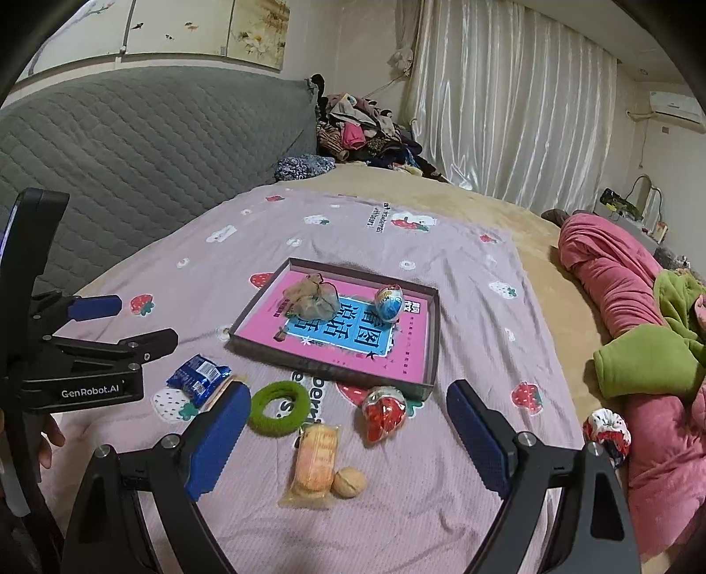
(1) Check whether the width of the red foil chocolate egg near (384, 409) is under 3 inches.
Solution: yep
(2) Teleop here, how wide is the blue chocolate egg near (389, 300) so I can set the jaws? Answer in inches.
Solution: 1.9
